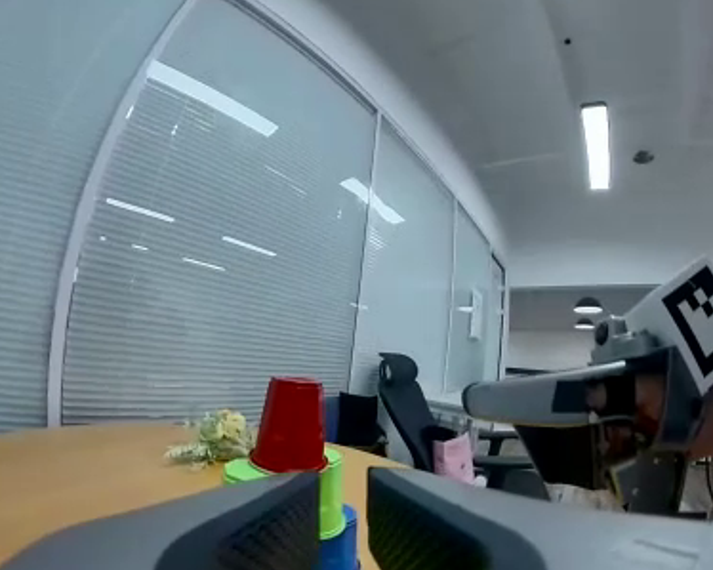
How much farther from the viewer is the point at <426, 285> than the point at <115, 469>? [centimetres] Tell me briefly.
154.3 cm more distance.
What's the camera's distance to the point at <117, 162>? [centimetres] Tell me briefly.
65.0 cm.
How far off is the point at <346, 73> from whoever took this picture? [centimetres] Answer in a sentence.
The camera is 141.8 cm from the point at <346, 73>.
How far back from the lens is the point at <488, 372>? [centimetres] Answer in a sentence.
The camera is 305.4 cm from the point at <488, 372>.
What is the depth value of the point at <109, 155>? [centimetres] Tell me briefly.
62.3 cm or so.
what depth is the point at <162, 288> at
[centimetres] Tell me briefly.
73.2 cm from the camera.
